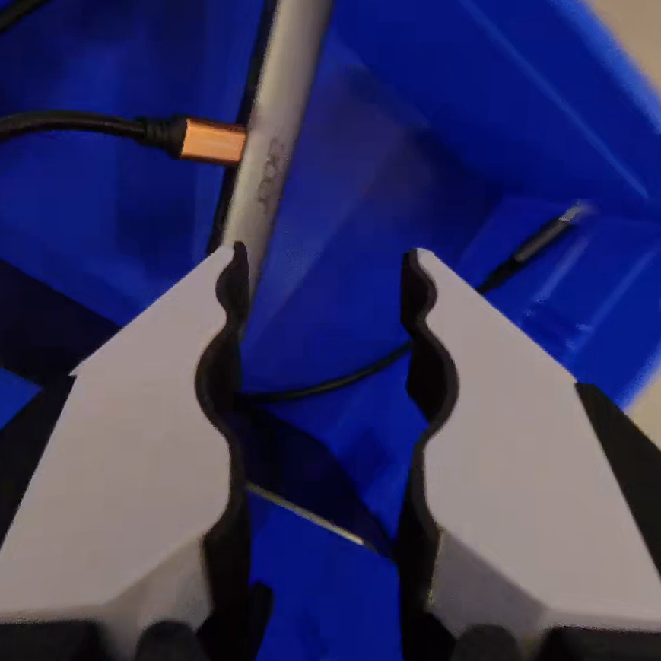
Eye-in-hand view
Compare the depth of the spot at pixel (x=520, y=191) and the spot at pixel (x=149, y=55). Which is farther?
spot at pixel (x=520, y=191)

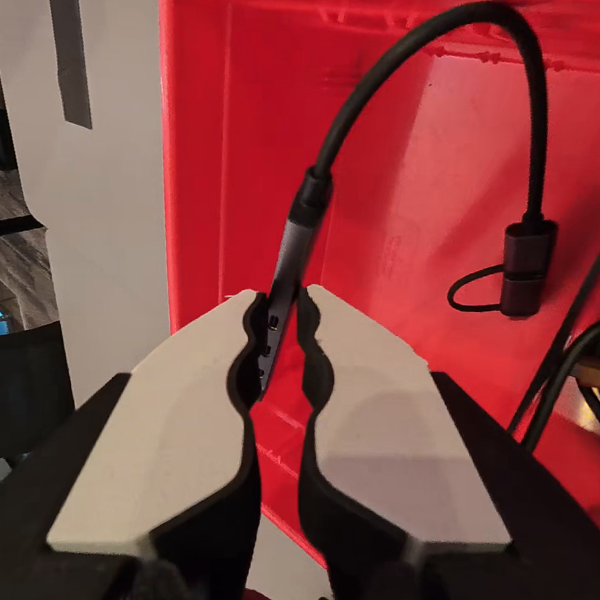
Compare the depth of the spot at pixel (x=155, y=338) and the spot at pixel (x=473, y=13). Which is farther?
spot at pixel (x=155, y=338)

